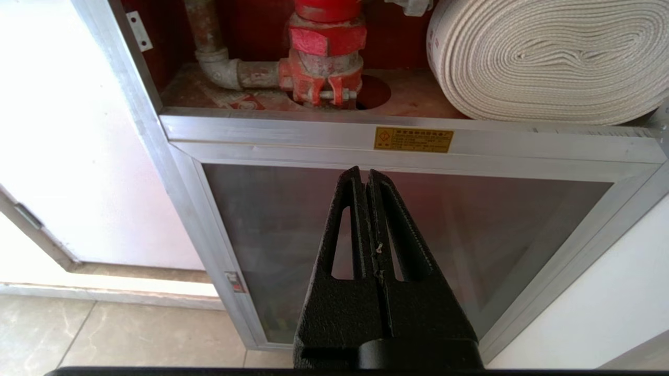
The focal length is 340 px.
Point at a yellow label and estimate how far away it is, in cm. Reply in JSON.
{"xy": [413, 139], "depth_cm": 41.1}
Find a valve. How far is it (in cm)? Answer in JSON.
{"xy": [326, 57], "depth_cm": 39.6}
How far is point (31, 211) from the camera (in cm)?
94.1
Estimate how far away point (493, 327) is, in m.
0.79
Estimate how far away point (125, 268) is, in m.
1.12
